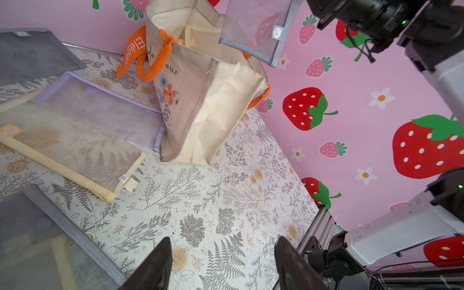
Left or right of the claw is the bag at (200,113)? left
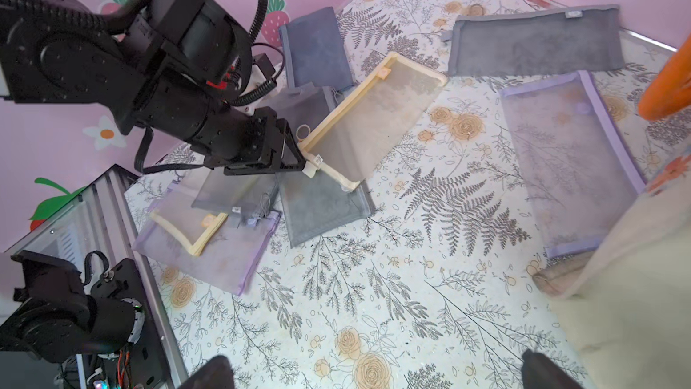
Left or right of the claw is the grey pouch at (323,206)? left
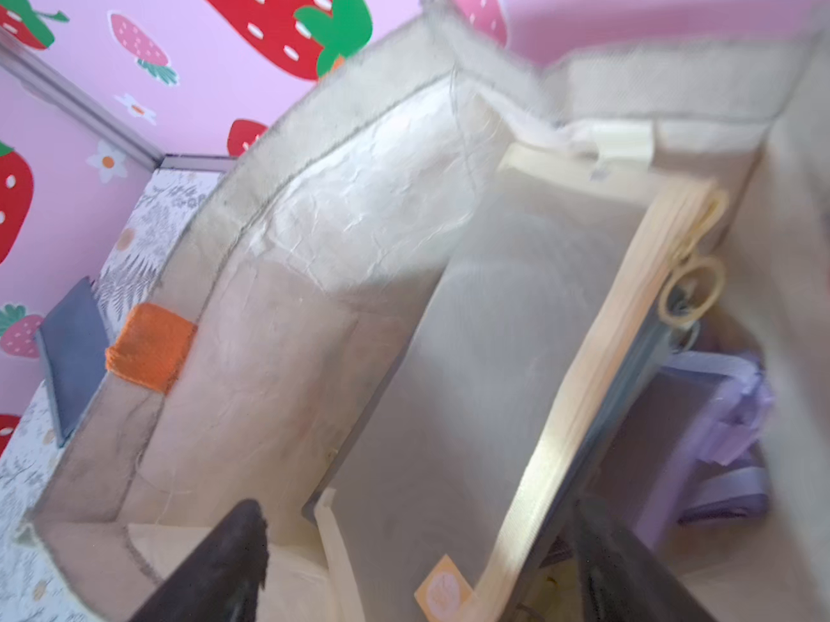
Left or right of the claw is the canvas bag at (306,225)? left
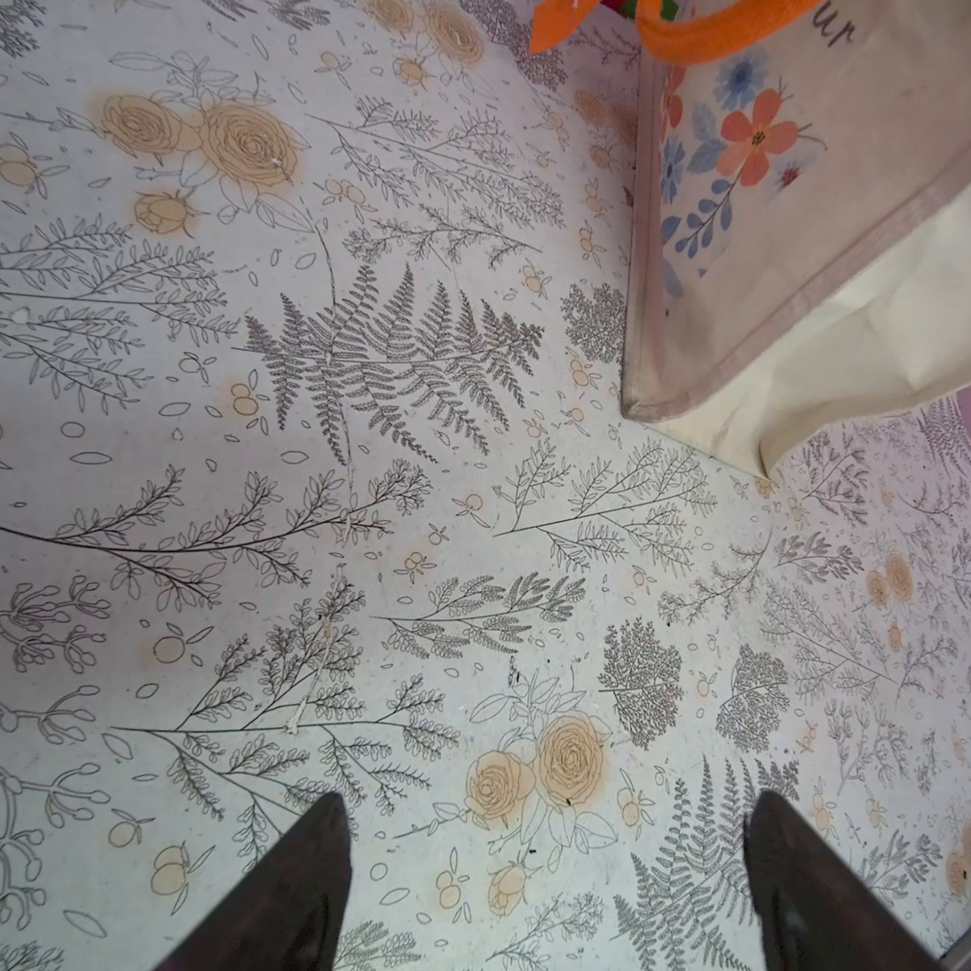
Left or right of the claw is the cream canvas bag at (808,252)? right
